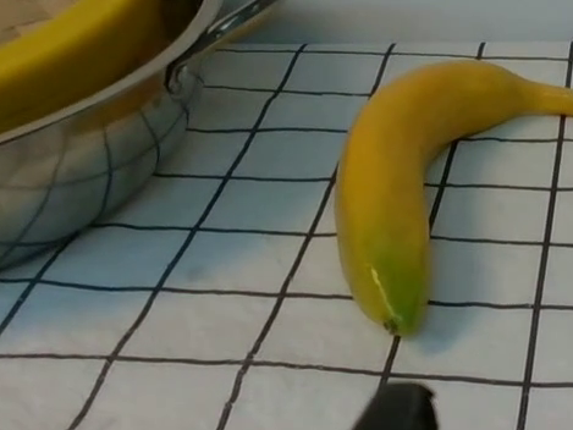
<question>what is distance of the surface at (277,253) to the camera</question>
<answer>452 millimeters</answer>
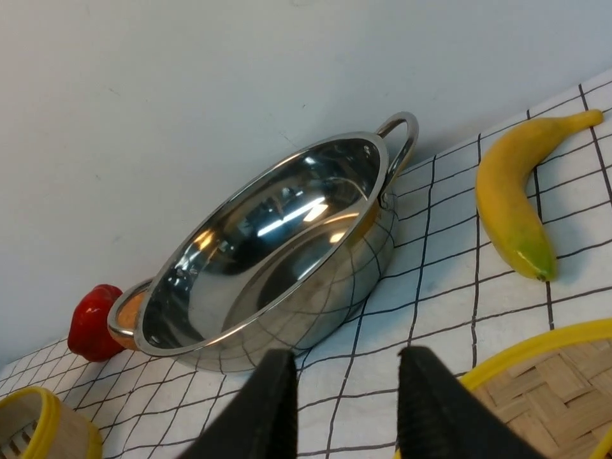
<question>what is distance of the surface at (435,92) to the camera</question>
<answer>569 millimeters</answer>
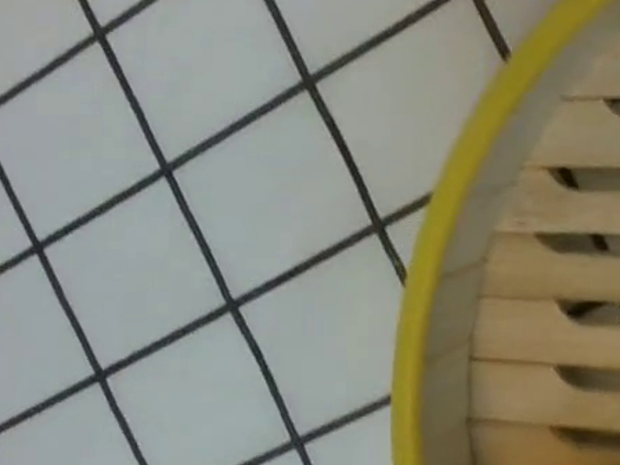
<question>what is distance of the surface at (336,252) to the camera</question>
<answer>310 millimeters</answer>
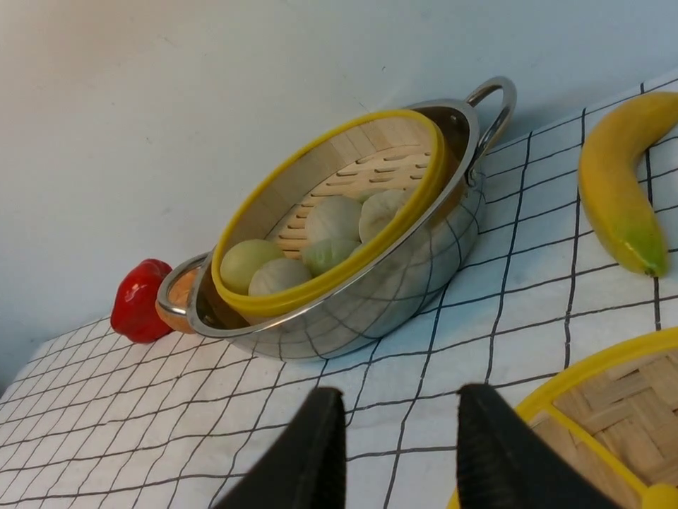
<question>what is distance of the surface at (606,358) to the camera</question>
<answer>311 millimeters</answer>
